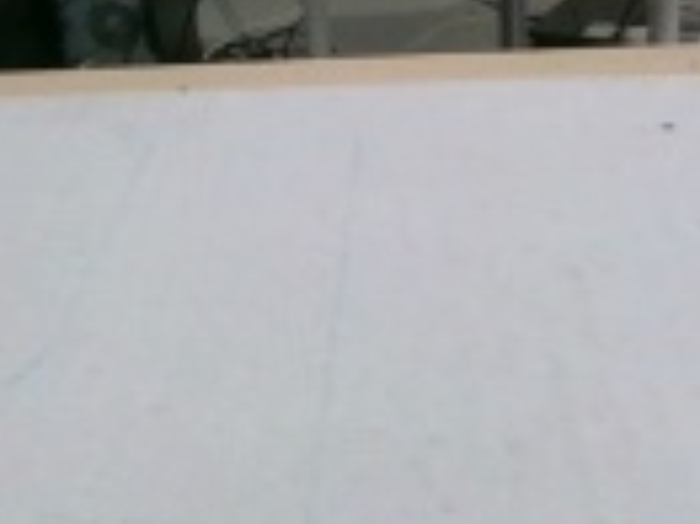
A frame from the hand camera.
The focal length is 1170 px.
Input: Find the distance between point (141,45) and the camera. Answer in a sentence.
Output: In camera coordinates, point (141,45) has a depth of 177.7 centimeters.
Input: whether point (237,248) is farther from the viewer than point (120,371)
Output: yes
Input: Camera-to-point (579,131) range? Answer in a sentence.
Output: The image puts point (579,131) at a depth of 39.0 centimeters.
Input: Camera-wise, point (216,173) or point (82,387), which is closer? Answer in a sentence.
Output: Comparing point (216,173) with point (82,387), the nearer to the camera is point (82,387).
